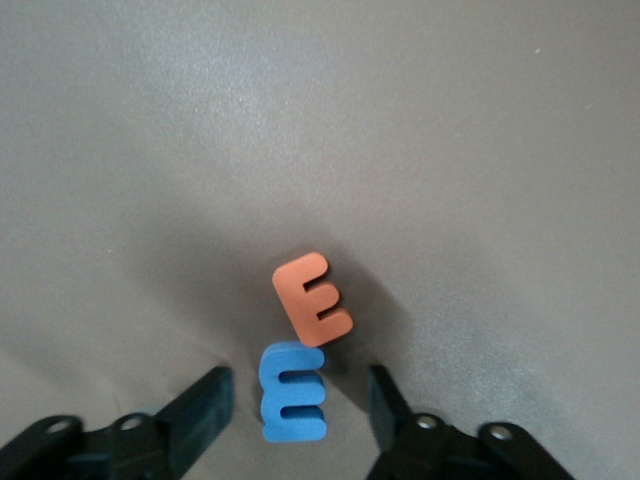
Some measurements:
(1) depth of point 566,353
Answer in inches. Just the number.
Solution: 6.0
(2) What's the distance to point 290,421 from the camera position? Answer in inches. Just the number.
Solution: 5.7
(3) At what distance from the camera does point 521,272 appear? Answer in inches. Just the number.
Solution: 5.9
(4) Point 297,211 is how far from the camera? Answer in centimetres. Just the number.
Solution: 14.3
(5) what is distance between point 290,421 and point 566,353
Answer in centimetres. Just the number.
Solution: 11.2
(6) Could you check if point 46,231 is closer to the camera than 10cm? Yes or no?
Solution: no
